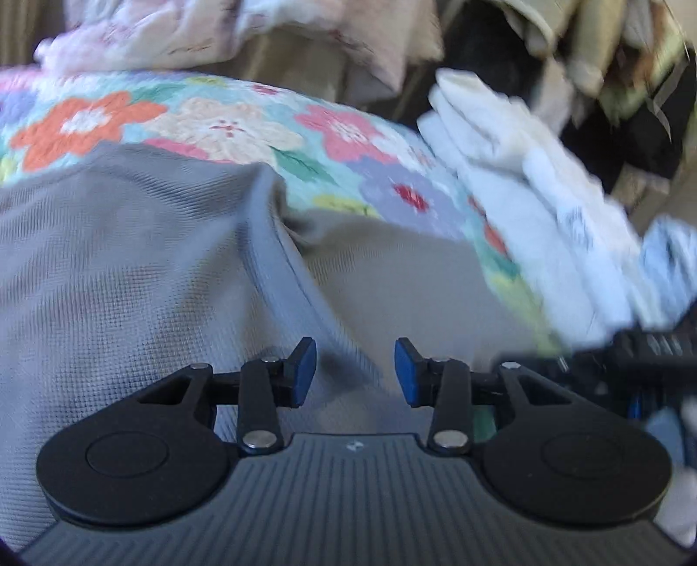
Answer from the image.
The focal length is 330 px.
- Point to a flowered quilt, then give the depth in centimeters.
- (227, 122), 31.5 centimeters
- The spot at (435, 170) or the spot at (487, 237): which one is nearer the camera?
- the spot at (487, 237)
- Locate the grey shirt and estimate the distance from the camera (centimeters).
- (130, 270), 15.1 centimeters
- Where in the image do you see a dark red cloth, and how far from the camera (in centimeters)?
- no dark red cloth in this image
